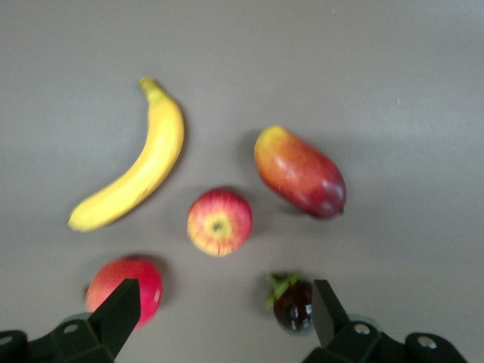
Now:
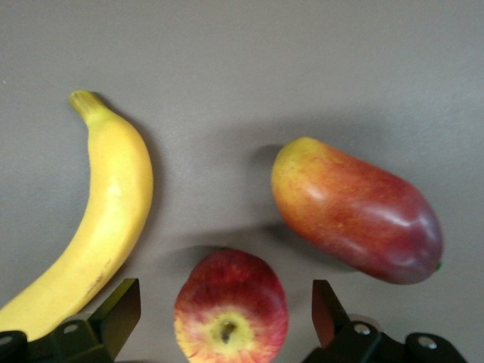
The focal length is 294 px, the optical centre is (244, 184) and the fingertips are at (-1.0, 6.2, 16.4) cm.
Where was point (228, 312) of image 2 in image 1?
[219, 215]
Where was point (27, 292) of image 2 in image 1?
[100, 193]
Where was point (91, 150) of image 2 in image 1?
[150, 116]
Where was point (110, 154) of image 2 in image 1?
[161, 120]
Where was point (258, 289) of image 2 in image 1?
[237, 205]
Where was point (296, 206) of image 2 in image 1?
[265, 164]
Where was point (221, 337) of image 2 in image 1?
[213, 229]
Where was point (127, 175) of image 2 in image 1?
[170, 133]
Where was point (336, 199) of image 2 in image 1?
[287, 162]
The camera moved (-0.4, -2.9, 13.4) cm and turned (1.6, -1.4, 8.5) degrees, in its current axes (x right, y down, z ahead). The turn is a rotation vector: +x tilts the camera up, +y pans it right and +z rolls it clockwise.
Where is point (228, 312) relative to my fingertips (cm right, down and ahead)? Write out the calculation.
In image 1: (219, 215)
Lens distortion: small
With the camera's turn undone = (219, 215) rotated by (-1.6, 1.4, -8.5) degrees = (232, 226)
Shift in y = 226 − 312 = -86 px
Pixels from centre = 226 − 184 = 42 px
Depth = (focal length × move down − pixels from centre × move ahead) ÷ shift = (294 × (-2.9) − 42 × 13.4) ÷ (-86) = (-852.6 − 562.8) ÷ (-86) = -1415.4 ÷ (-86) = 16.5 cm
Right of the camera = (x − centre x) × depth ÷ focal length = (228 − 244) × 16.5 ÷ 294 = -0.9 cm
Down from the camera = (y − centre y) × depth ÷ focal length = (312 − 184) × 16.5 ÷ 294 = 7.2 cm
Offset = (right, down, depth) − fingertips = (-0.9, 7.2, 16.5) − (-1.0, 6.2, 16.4) = (0.1, 1.0, 0.1) cm
If I closed now, would that point be between the fingertips? yes
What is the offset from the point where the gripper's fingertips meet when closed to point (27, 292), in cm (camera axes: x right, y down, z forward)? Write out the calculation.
In image 1: (100, 193)
Lens distortion: small
With the camera's turn undone = (100, 193) rotated by (-1.6, 1.4, -8.5) degrees = (112, 222)
Shift in x = 112 − 27 = 85 px
Pixels from centre = 112 − 244 = -132 px
Depth = (focal length × move right − pixels from centre × move ahead) ÷ shift = (294 × (-0.4) − (-132) × 13.4) ÷ 85 = (-117.6 − (-1768.8)) ÷ 85 = 1651.2 ÷ 85 = 19.4 cm
Right of the camera ≈ -14.5 cm
Down from the camera ≈ 7.2 cm
Offset = (right, down, depth) − fingertips = (-14.5, 7.2, 19.4) − (-1.0, 6.2, 16.4) = (-13.5, 1.0, 3.0) cm
If I closed now, would that point be between the fingertips? no
